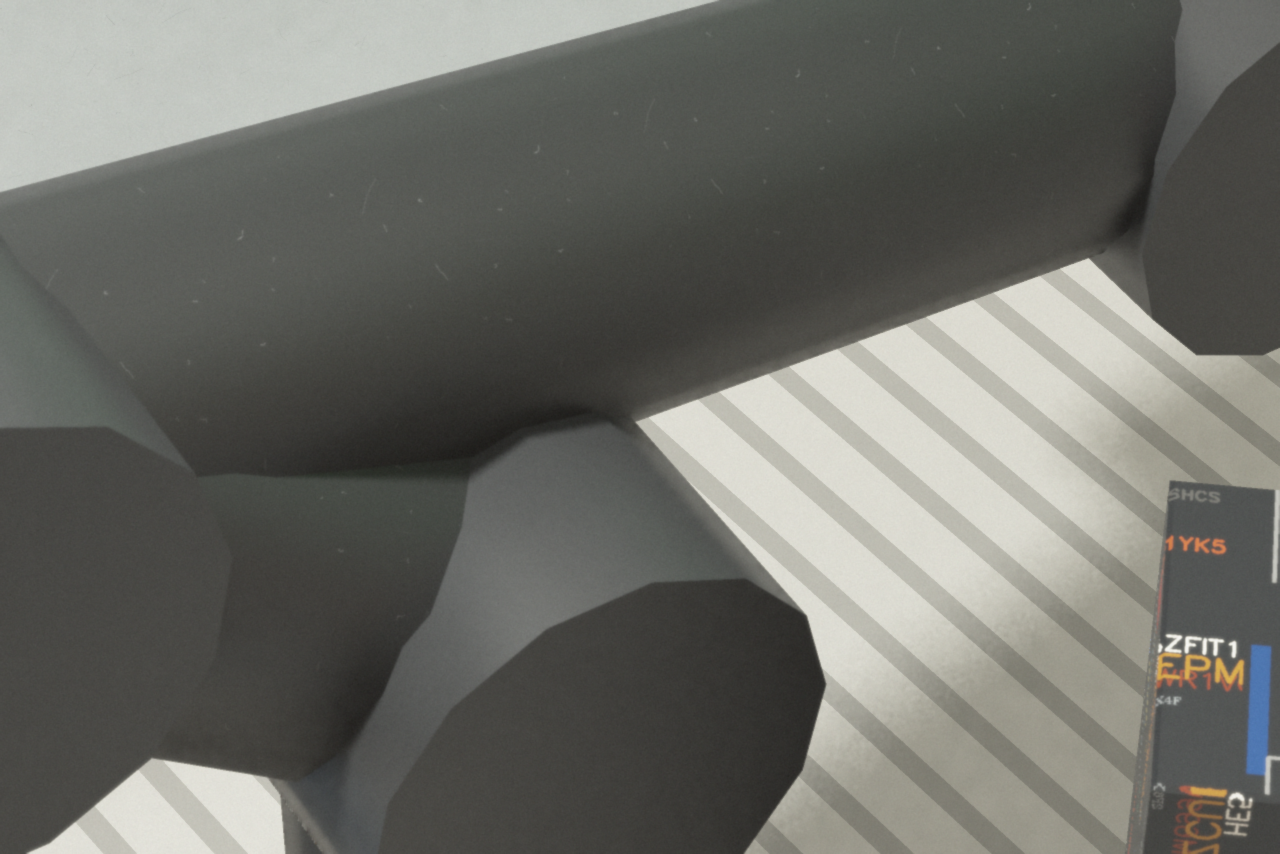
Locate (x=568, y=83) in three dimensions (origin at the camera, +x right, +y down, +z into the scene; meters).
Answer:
(-0.011, -0.051, 0.634)

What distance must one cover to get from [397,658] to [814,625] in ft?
1.026

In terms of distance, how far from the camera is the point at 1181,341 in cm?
74.3

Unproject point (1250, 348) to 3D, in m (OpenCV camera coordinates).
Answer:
(0.108, -0.014, 0.755)

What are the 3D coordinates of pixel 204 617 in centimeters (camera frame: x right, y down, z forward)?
(-5.6, 2.5, 55.0)

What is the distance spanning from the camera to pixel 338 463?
587 millimetres

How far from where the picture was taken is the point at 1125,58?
70.6 centimetres

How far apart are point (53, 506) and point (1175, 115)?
0.257 m

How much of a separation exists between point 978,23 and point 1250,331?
9.7cm

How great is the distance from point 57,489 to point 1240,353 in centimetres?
29.4

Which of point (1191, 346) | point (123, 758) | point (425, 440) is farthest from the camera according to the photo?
point (1191, 346)

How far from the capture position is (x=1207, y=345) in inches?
29.44

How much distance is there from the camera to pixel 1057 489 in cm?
93.2

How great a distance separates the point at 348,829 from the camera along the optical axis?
0.605m

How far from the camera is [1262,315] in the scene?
751mm

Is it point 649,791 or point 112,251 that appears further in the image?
point 649,791

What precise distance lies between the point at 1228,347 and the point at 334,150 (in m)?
0.212

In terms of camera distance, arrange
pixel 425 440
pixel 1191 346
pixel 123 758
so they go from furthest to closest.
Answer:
pixel 1191 346 > pixel 425 440 > pixel 123 758

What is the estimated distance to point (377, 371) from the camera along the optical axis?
0.587 metres

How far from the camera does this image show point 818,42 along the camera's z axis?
0.664 metres

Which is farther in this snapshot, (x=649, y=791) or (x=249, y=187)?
(x=649, y=791)

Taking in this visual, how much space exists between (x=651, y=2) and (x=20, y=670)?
1.696 meters
